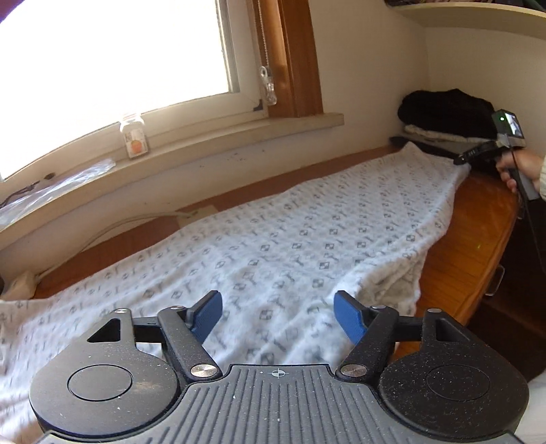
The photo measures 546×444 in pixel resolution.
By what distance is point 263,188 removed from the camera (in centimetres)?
46.6

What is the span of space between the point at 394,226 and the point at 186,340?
0.917 ft

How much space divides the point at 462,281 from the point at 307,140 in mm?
425

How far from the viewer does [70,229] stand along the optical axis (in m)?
0.320

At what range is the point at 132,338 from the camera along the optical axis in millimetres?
70

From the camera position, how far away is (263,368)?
0.201ft

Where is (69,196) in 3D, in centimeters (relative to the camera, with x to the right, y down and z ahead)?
(-31.4, -5.5, 28.2)

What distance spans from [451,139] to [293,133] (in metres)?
0.457

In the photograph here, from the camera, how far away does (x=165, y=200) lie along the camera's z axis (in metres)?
0.413

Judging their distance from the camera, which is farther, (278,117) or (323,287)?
(278,117)

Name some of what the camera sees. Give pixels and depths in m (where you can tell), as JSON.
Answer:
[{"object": "window sill", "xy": [238, 136]}, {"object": "shelf", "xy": [478, 13]}, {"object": "plastic bag", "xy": [51, 191]}, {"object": "glass jar", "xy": [135, 136]}, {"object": "wooden table", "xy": [478, 232], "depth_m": 0.266}]

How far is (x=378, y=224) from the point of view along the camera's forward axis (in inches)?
11.81

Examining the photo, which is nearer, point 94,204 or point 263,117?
point 94,204

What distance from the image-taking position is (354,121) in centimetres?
57.5

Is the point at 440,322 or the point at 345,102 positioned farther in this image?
the point at 345,102

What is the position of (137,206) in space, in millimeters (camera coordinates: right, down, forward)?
(-243, -46, 386)

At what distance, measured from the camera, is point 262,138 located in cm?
43.0

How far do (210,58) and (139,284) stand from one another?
49.3cm
